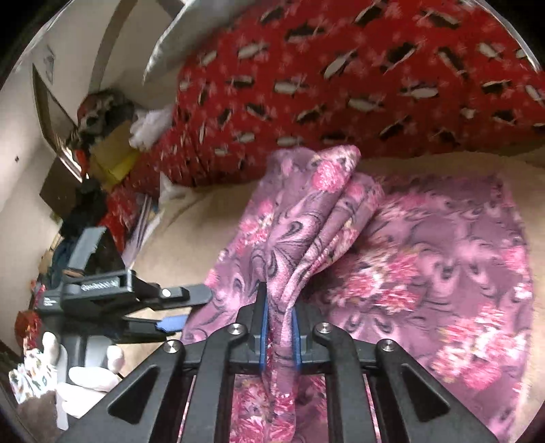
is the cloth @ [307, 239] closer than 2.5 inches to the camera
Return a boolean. false
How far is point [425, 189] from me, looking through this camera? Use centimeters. 15.1 centimeters
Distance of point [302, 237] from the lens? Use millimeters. 120 millimeters
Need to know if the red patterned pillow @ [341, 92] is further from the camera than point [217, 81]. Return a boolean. false
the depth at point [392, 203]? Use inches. 6.2 inches
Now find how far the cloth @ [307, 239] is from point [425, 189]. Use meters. 0.129 meters
